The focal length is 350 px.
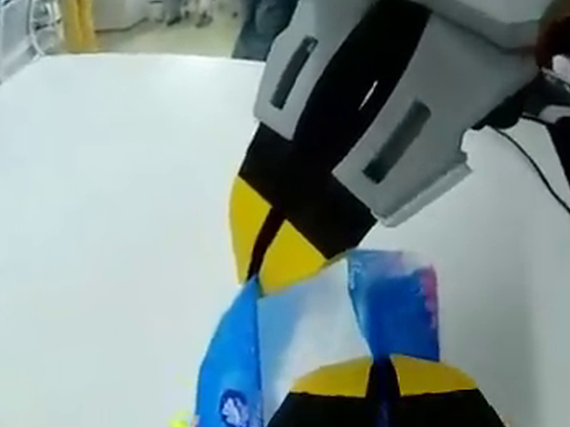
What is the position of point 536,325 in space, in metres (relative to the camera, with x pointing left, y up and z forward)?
(-0.182, -0.089, 0.196)

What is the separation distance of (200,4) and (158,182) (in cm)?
348.1

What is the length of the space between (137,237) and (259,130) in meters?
0.205

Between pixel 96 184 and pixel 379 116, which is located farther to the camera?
pixel 96 184

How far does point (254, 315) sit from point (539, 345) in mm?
208

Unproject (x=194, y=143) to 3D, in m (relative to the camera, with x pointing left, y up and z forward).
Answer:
(0.102, 0.073, 0.360)

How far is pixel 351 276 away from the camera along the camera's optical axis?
0.120m

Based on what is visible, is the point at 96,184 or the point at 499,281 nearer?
the point at 499,281

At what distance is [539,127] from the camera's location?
37.8 centimetres

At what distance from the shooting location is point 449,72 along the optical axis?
0.246 feet

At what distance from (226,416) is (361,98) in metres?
0.129

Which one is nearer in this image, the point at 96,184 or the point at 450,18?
the point at 450,18

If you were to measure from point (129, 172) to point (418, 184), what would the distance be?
0.321 metres

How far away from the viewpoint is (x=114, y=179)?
12.97 inches

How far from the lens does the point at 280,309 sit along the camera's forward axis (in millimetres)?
130

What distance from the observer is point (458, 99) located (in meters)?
0.075

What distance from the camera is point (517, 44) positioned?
0.056m

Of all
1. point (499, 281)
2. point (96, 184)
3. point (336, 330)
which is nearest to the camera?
point (336, 330)

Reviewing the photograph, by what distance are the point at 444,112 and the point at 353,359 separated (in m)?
0.085

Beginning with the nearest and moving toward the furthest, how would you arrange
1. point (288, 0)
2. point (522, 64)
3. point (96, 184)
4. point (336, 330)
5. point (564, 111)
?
point (522, 64) → point (336, 330) → point (96, 184) → point (564, 111) → point (288, 0)

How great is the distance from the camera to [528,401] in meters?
0.160

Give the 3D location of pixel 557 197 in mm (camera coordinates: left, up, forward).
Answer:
(-283, 16, 277)

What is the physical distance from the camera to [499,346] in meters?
0.192
